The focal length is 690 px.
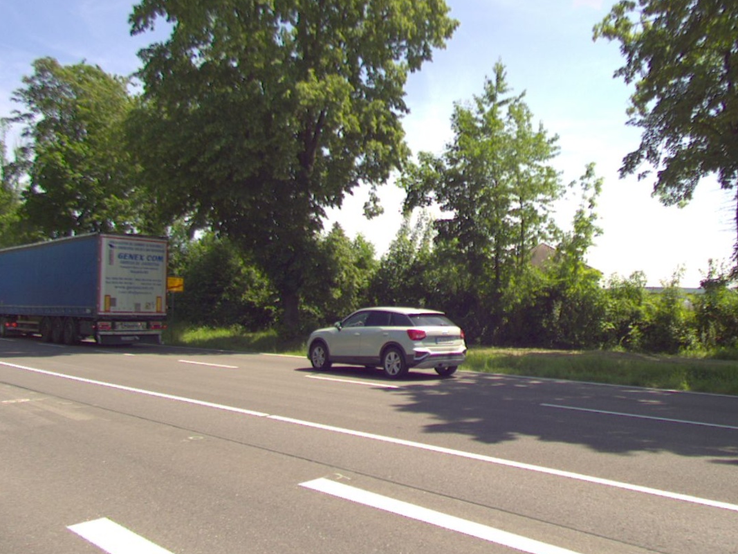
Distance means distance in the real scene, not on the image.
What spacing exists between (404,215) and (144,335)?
10.6 meters

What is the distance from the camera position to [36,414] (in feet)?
32.1

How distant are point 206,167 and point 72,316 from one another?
25.9 feet

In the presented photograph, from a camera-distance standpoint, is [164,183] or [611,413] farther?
[164,183]

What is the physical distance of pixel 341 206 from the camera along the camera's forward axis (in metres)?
26.7

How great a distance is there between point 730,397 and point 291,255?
18.4 m

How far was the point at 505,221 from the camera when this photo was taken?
25.1m

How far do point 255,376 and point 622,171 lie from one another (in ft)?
38.1

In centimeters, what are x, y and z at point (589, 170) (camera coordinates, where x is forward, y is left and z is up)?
(2487, -817, 383)

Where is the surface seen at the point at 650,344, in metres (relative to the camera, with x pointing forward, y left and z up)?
(24.62, -10.45, -2.43)

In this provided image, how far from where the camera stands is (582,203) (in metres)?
25.0

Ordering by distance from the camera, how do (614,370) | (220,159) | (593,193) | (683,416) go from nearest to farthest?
(683,416) → (614,370) → (593,193) → (220,159)

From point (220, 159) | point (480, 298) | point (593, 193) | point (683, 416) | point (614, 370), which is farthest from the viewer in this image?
point (480, 298)

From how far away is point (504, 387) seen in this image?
43.1 feet

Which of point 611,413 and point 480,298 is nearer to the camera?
point 611,413

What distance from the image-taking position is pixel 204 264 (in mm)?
37651

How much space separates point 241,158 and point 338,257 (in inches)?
210

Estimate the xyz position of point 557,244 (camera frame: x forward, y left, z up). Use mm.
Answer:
(23419, -6560, 1116)

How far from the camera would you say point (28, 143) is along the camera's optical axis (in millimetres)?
71820

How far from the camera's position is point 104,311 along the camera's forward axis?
24962mm

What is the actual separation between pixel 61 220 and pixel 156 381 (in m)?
38.2

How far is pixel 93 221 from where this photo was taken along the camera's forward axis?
160ft
